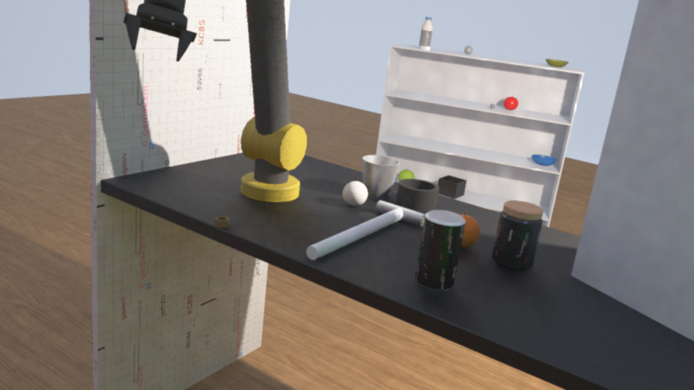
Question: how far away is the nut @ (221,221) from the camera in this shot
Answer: The z-distance from the camera to the nut @ (221,221) is 119cm.

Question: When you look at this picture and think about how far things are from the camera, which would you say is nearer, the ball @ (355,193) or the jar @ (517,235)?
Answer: Between the jar @ (517,235) and the ball @ (355,193), the nearer to the camera turns out to be the jar.

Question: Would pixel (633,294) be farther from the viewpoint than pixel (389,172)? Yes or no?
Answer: No.

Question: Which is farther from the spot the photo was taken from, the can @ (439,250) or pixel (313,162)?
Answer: Of the pair the can @ (439,250) and pixel (313,162), the one farther out is pixel (313,162).

